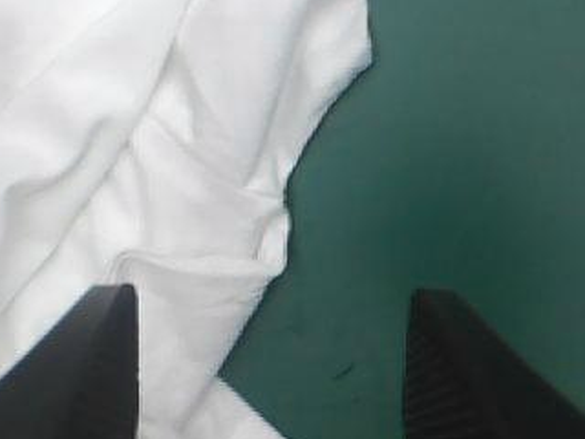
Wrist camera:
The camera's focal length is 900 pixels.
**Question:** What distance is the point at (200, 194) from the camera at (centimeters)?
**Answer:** 30.3

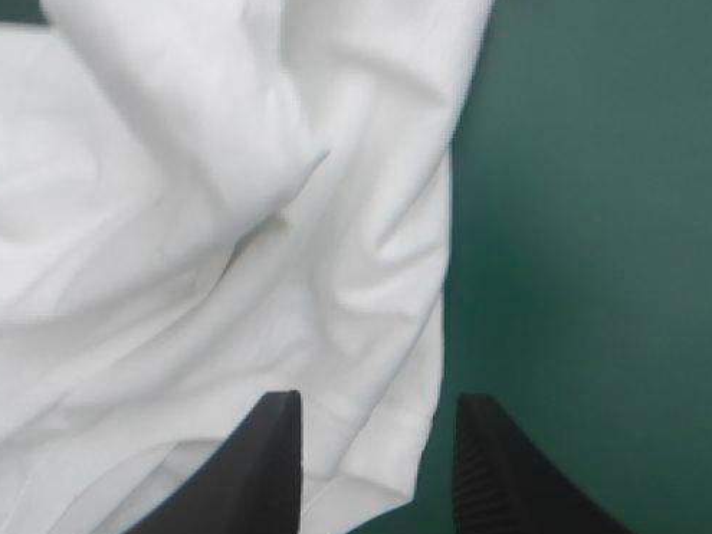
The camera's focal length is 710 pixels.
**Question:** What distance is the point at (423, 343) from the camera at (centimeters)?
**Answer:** 22.7

